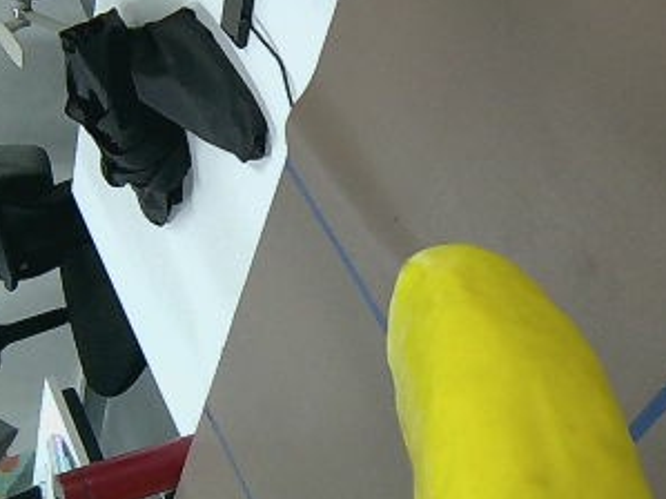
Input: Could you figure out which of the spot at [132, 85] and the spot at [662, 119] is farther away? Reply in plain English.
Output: The spot at [132, 85] sits farther back.
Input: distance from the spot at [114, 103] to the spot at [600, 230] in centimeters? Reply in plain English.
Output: ~74.1 cm
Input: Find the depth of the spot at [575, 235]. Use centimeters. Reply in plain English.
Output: Maybe 65.5 cm.
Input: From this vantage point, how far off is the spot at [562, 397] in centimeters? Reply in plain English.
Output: Roughly 16.5 cm.
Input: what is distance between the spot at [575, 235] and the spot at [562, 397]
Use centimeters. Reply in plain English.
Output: Just about 50.6 cm.
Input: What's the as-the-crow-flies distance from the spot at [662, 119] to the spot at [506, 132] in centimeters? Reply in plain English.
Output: Estimated: 14.6 cm.
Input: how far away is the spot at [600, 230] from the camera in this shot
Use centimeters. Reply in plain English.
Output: 63.2 cm or so.
